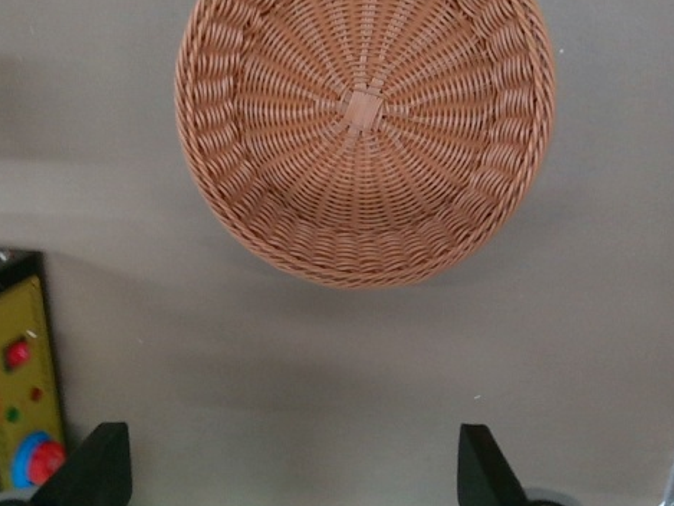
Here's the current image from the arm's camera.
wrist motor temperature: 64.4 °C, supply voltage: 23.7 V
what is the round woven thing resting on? it's resting on a plain grey surface.
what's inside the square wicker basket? the basket is round, and it's empty
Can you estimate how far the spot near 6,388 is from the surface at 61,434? 130 millimeters
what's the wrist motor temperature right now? the wrist motor is at 64.4 °C.
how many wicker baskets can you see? one
